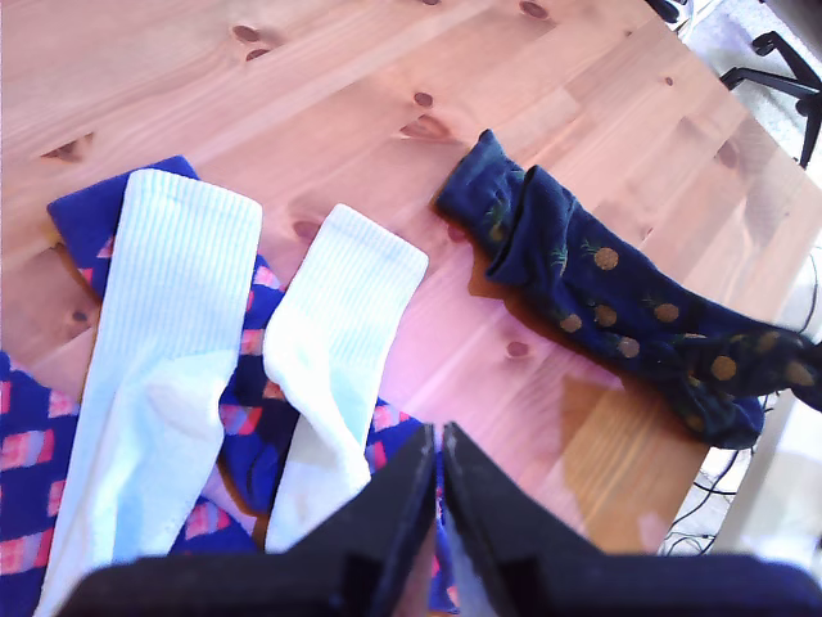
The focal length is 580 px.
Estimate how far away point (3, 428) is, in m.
0.240
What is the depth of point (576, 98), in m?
0.505
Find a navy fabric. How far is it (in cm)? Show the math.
Pixel: (712, 359)
Endpoints: (444, 186), (762, 394)
Size in the image = √((762 − 444)² + (394 − 186)²) = 380 px
Actual size ≈ 23.6 cm
Distance from the camera = focal length × actual size ÷ size in the image = 580 × 23.6 ÷ 380 = 36.0 cm
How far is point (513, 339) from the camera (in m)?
0.385
